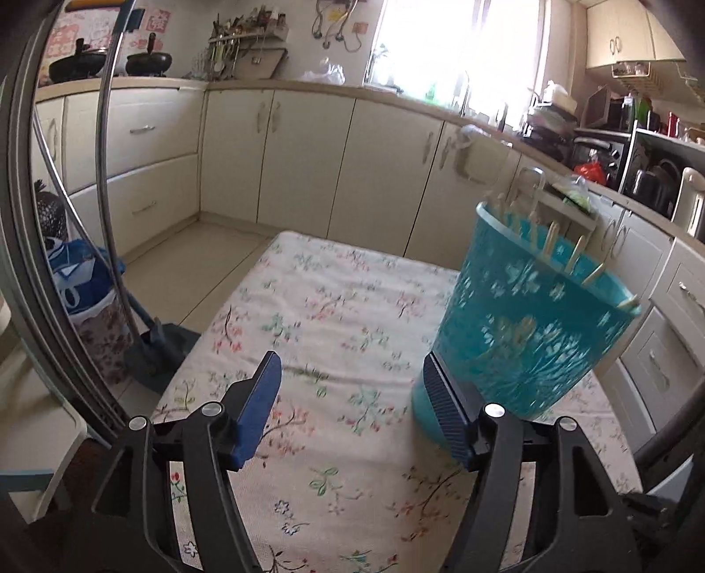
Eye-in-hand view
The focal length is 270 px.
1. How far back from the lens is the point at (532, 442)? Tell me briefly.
The z-distance from the camera to the point at (532, 442) is 6cm.
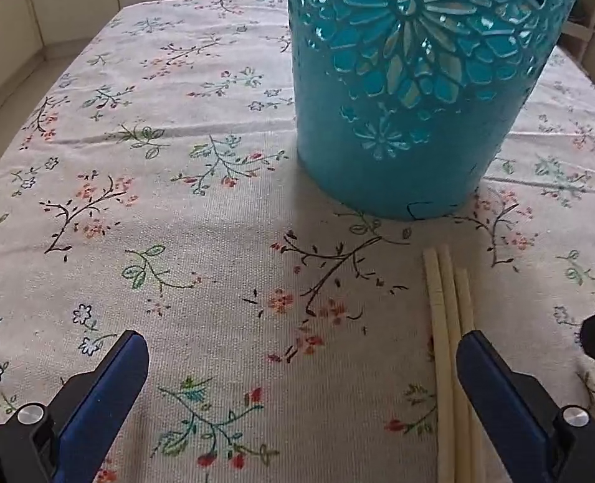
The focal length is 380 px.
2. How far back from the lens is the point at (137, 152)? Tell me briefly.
The z-distance from the camera to the point at (137, 152) is 19cm.
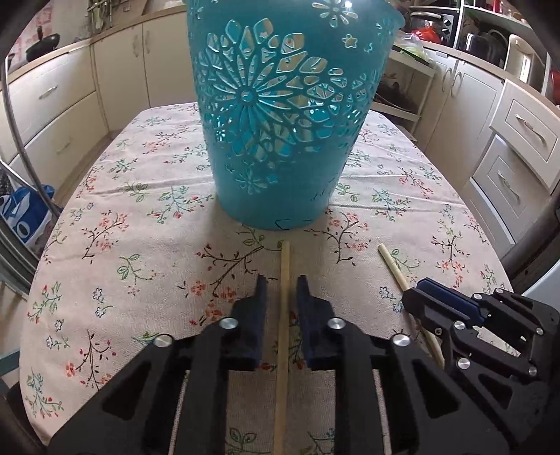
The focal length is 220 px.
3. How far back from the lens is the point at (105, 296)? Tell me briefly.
The z-distance from the camera to the point at (105, 296) is 11cm.
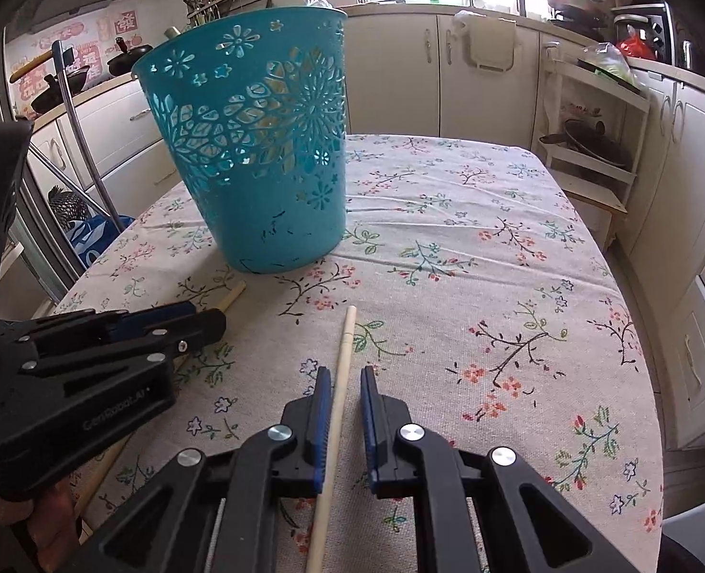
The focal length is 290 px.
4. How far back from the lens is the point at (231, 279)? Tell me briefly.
The z-distance from the camera to the point at (231, 279) is 19cm.
